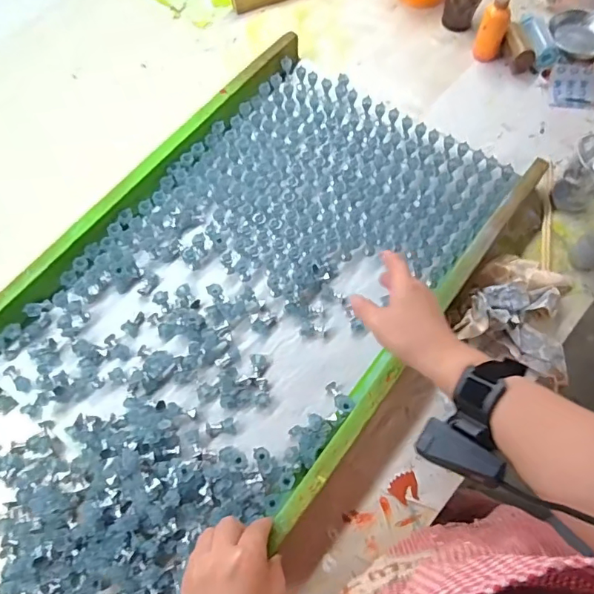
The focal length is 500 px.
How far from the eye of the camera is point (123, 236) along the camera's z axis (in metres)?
0.614

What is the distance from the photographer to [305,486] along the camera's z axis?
0.459 meters

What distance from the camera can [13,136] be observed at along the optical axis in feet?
2.373

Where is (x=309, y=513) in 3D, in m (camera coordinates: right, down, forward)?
(0.013, 0.224, 0.491)

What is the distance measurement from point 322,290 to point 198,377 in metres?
0.174

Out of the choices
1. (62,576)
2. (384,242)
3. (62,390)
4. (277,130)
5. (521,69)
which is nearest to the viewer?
(62,576)

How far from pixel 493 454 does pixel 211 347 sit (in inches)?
12.38

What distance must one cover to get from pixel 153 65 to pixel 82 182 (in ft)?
0.731

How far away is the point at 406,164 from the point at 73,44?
1.806 ft

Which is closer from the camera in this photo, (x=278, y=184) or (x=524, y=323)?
(x=524, y=323)

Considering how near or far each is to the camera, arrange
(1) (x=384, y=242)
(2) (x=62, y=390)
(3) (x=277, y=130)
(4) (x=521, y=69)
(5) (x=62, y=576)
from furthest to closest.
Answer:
(4) (x=521, y=69) → (3) (x=277, y=130) → (1) (x=384, y=242) → (2) (x=62, y=390) → (5) (x=62, y=576)

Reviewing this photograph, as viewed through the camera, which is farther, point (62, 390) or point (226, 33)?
point (226, 33)

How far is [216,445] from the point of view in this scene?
1.671ft

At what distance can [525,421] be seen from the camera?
36.4cm

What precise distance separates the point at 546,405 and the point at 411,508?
0.196m

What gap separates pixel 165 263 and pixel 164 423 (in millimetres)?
201

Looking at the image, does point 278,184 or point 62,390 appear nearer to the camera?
point 62,390

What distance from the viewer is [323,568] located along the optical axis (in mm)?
459

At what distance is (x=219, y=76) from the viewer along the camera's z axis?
77.4cm

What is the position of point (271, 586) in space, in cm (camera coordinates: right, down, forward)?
(-2.0, 23.3, 37.9)

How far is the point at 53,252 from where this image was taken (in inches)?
23.18

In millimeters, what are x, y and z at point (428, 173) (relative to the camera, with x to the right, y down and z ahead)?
(173, -159, 664)

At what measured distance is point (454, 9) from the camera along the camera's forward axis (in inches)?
31.30
